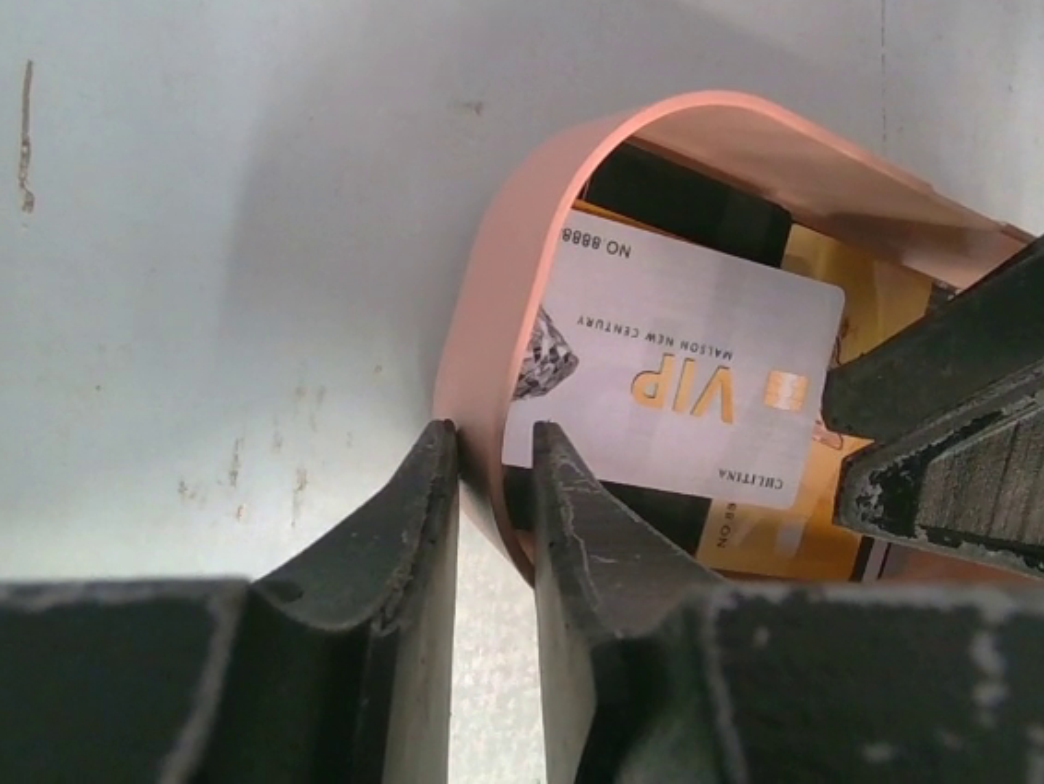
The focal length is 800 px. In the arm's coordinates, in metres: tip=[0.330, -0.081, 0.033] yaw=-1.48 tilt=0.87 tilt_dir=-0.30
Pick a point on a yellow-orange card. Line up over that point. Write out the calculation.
Yellow-orange card: at (873, 296)
Going straight down, the gripper lands at: (449, 415)
Offset right in the picture ≈ 0.106 m
Offset up in the picture ≈ 0.025 m
Picture right, in the arm's axes = (cos(yaw), sin(yaw)) = (cos(-1.48), sin(-1.48)) = (0.091, -0.996)
Picture up, in the arm's axes = (-sin(yaw), cos(yaw)) = (0.996, 0.091)
Move = offset right × picture right + offset up × picture up = 0.106 × (0.091, -0.996) + 0.025 × (0.996, 0.091) = (0.035, -0.103) m
New position = tip + move = (0.330, -0.081) + (0.035, -0.103) = (0.365, -0.184) m
Distance to move = √(0.035² + (-0.103)²) = 0.109 m
Lined up already (within 0.02 m)? 0.109 ≥ 0.02, so no
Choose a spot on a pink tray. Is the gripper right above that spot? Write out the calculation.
Pink tray: at (476, 321)
Going straight down, the gripper lands at: (449, 415)
Offset right in the picture ≈ -0.003 m
Offset up in the picture ≈ 0.021 m
Picture right, in the arm's axes = (cos(yaw), sin(yaw)) = (cos(-1.48), sin(-1.48)) = (0.091, -0.996)
Picture up, in the arm's axes = (-sin(yaw), cos(yaw)) = (0.996, 0.091)
Move = offset right × picture right + offset up × picture up = -0.003 × (0.091, -0.996) + 0.021 × (0.996, 0.091) = (0.021, 0.005) m
New position = tip + move = (0.330, -0.081) + (0.021, 0.005) = (0.351, -0.076) m
Distance to move = √(0.021² + 0.005²) = 0.022 m
Lined up (within 0.02 m)? 0.022 ≥ 0.02, so no
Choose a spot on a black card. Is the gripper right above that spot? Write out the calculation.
Black card: at (679, 201)
Going straight down, the gripper lands at: (449, 415)
Offset right in the picture ≈ 0.049 m
Offset up in the picture ≈ 0.046 m
Picture right, in the arm's axes = (cos(yaw), sin(yaw)) = (cos(-1.48), sin(-1.48)) = (0.091, -0.996)
Picture up, in the arm's axes = (-sin(yaw), cos(yaw)) = (0.996, 0.091)
Move = offset right × picture right + offset up × picture up = 0.049 × (0.091, -0.996) + 0.046 × (0.996, 0.091) = (0.050, -0.045) m
New position = tip + move = (0.330, -0.081) + (0.050, -0.045) = (0.380, -0.126) m
Distance to move = √(0.050² + (-0.045)²) = 0.067 m
Lined up (within 0.02 m)? 0.067 ≥ 0.02, so no
